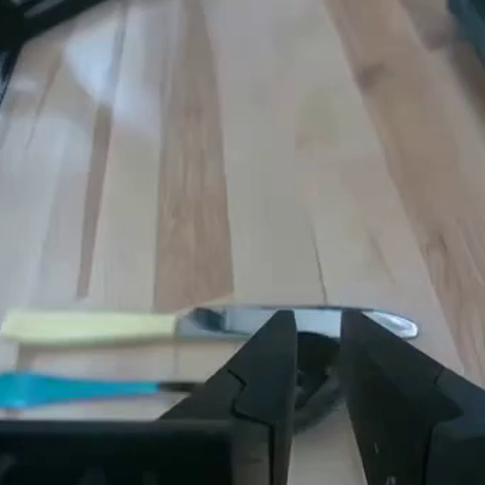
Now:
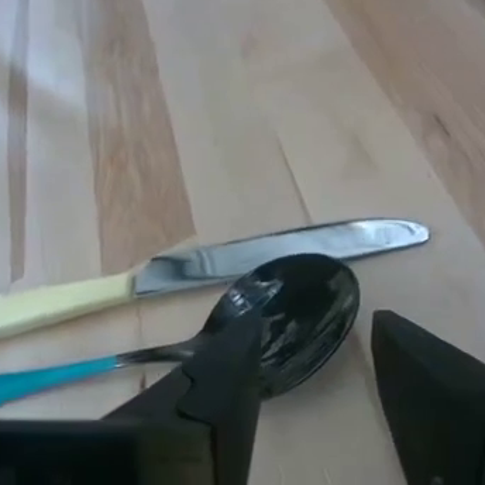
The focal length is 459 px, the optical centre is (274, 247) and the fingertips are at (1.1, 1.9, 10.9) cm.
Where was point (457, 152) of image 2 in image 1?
[451, 269]
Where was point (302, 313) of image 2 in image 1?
[307, 380]
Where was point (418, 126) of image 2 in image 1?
[424, 238]
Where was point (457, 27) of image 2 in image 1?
[469, 161]
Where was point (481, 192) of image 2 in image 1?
[463, 306]
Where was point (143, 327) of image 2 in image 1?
[177, 363]
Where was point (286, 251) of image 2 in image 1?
[303, 325]
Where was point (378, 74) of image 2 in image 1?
[400, 186]
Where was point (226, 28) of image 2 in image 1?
[285, 117]
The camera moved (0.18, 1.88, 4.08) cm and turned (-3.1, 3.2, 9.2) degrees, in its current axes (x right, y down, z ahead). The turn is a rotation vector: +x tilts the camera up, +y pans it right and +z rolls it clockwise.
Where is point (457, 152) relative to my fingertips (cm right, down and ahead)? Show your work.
Match in image 1: (451, 269)
Lens distortion: small
Without the rotation = (451, 269) rotated by (3.1, -3.2, -9.2) degrees = (422, 218)
Parallax in y = 218 - 152 = 66 px
Pixels from centre = 218 - 247 = -29 px
Depth = (focal length * move down - pixels from centre * move ahead) / parallax = (459 * 1.88 - (-29) * 4.08) / 66 = (862.92 - (-118.32)) / 66 = 981.24 / 66 = 14.9 cm
Right of the camera = (x - centre x) * depth / focal length = (457 - 274) * 14.9 / 459 = 5.9 cm
Down from the camera = (y - centre y) * depth / focal length = (152 - 247) * 14.9 / 459 = -3.1 cm
Offset = (right, down, depth) - fingertips = (5.9, -3.1, 14.9) - (1.1, 1.9, 10.9) = (4.8, -5.0, 4.0) cm
Between the fingers? no
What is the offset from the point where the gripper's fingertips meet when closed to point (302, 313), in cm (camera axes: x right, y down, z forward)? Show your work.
Match in image 1: (307, 380)
Lens distortion: small
Without the rotation = (307, 380) rotated by (3.1, -3.2, -9.2) degrees = (300, 348)
Parallax in y = 348 - 313 = 35 px
Pixels from centre = 348 - 247 = 101 px
Depth = (focal length * move down - pixels from centre * move ahead) / parallax = (459 * 1.88 - 101 * 4.08) / 35 = (862.92 - 412.08) / 35 = 450.84 / 35 = 12.9 cm
Right of the camera = (x - centre x) * depth / focal length = (302 - 274) * 12.9 / 459 = 0.8 cm
Down from the camera = (y - centre y) * depth / focal length = (313 - 247) * 12.9 / 459 = 1.9 cm
Offset = (right, down, depth) - fingertips = (0.8, 1.9, 12.9) - (1.1, 1.9, 10.9) = (-0.3, 0.0, 2.0) cm
Between the fingers? no
